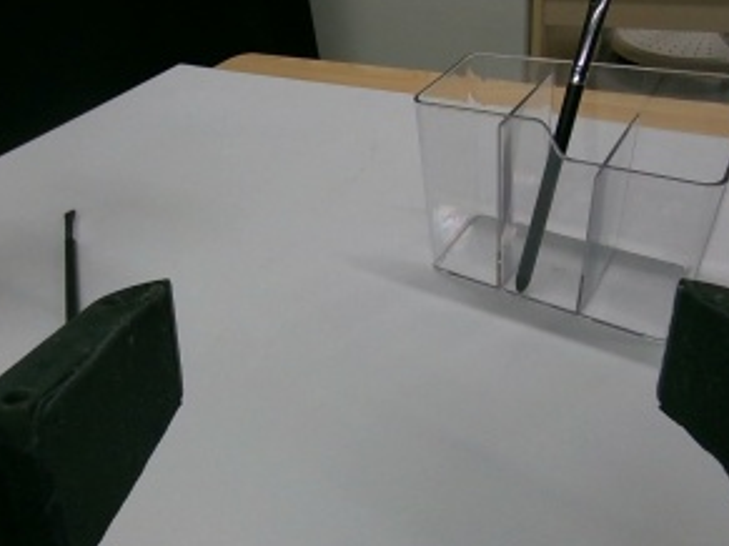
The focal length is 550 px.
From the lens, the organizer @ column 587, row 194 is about 218 millimetres away.
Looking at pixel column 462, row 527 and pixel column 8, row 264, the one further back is pixel column 8, row 264.
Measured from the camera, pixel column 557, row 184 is 223 millimetres away.
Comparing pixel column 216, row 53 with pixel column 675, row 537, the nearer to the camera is pixel column 675, row 537.
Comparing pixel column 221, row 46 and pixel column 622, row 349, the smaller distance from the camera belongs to pixel column 622, row 349.
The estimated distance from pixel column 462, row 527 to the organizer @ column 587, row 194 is 137 millimetres.
